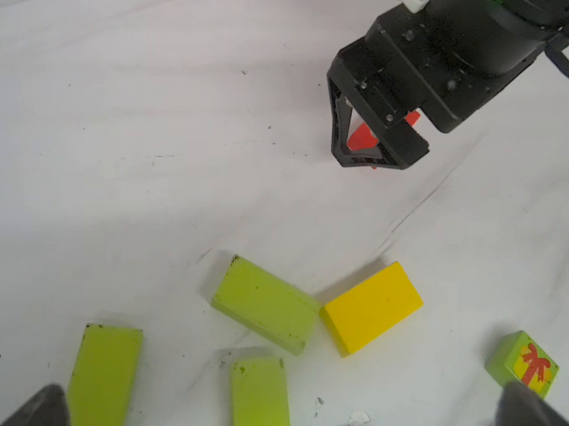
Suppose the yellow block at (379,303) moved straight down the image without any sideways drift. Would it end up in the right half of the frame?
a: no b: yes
b
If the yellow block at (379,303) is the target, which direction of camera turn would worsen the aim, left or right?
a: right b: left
b
